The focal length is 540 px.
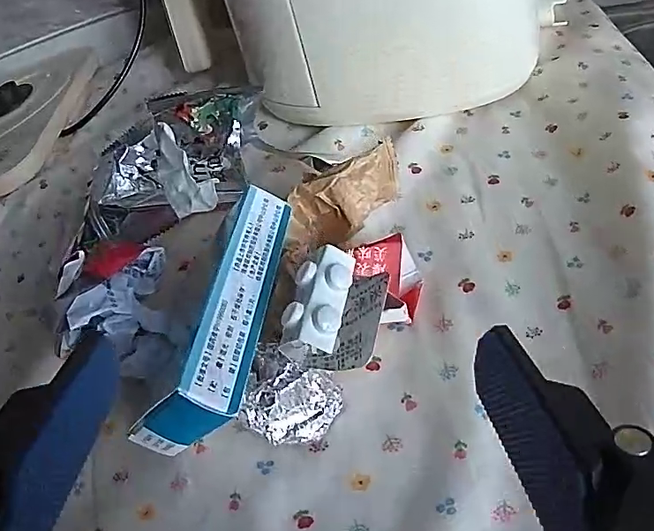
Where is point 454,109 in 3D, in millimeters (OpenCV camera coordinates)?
(81, -95, 321)

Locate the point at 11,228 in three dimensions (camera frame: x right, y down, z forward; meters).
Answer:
(-0.234, -0.021, 0.356)

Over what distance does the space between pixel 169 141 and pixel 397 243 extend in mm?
145

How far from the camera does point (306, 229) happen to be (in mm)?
270

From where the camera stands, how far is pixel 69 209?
0.356m

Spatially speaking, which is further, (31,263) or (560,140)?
(31,263)

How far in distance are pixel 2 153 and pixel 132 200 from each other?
0.686 feet

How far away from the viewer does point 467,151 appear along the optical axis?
306 mm

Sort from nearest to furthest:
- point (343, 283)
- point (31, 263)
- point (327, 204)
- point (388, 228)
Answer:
point (343, 283) < point (327, 204) < point (388, 228) < point (31, 263)

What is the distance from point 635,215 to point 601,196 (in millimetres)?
25

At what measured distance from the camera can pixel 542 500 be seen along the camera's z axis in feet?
0.266

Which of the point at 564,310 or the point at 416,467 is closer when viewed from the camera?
the point at 416,467

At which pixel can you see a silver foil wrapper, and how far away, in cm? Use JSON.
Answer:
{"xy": [130, 172], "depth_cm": 29.4}

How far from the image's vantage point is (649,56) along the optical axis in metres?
0.386

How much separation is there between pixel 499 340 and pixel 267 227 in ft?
0.460

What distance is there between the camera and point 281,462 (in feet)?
0.691

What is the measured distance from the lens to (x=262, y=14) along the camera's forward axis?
0.937ft

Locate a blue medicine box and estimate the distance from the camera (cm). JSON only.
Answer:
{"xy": [228, 332], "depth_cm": 18.8}

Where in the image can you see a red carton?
(395, 280)

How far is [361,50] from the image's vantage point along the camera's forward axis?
11.44 inches

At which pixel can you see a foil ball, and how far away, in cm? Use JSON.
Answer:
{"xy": [294, 403], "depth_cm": 19.8}

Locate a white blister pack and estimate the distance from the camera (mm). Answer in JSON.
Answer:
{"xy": [320, 302], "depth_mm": 192}

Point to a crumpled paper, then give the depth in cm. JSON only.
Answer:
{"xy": [117, 302], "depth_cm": 22.8}
